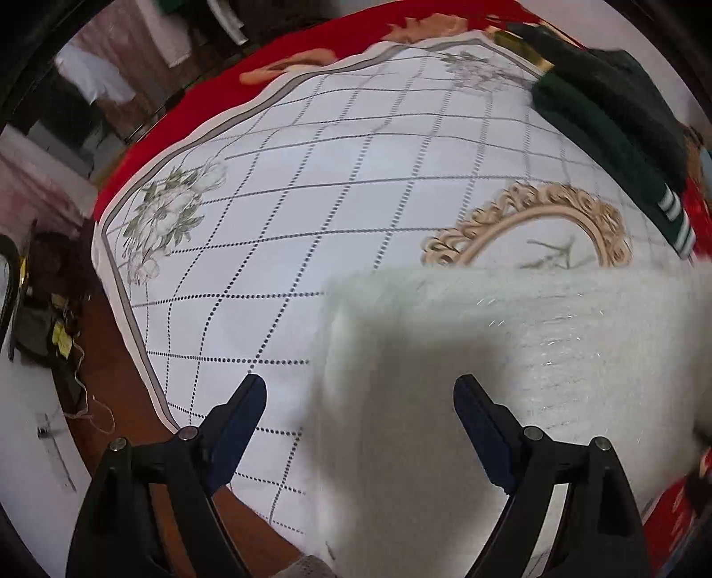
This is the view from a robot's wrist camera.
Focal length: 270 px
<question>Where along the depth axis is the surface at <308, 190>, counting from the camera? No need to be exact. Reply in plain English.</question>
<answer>Looking through the camera, the surface at <308, 190> is about 20 centimetres away.</answer>
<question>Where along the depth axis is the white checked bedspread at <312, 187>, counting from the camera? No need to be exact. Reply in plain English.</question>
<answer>Looking through the camera, the white checked bedspread at <312, 187> is about 20 centimetres away.</answer>
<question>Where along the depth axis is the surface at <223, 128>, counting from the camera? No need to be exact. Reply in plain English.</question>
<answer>Looking through the camera, the surface at <223, 128> is about 23 centimetres away.</answer>
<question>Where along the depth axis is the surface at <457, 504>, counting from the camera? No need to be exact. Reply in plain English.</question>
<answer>Looking through the camera, the surface at <457, 504> is about 13 centimetres away.</answer>
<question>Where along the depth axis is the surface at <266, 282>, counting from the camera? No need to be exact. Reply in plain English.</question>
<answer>Looking through the camera, the surface at <266, 282> is about 18 centimetres away.</answer>
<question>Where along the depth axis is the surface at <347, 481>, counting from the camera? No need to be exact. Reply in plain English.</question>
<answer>Looking through the camera, the surface at <347, 481> is about 14 centimetres away.</answer>
